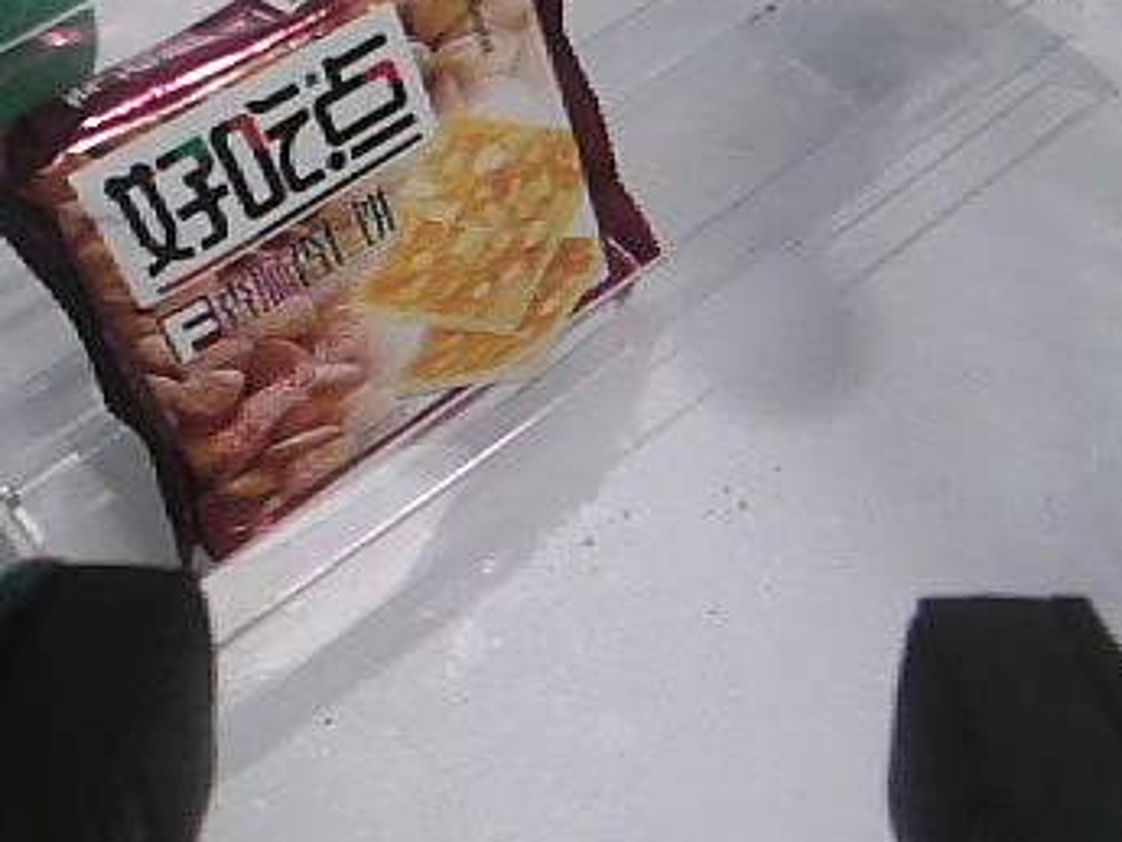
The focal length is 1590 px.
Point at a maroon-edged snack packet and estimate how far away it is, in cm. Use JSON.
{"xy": [336, 212], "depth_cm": 35.8}
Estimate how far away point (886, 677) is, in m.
0.380
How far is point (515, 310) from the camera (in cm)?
40.7
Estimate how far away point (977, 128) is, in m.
0.485
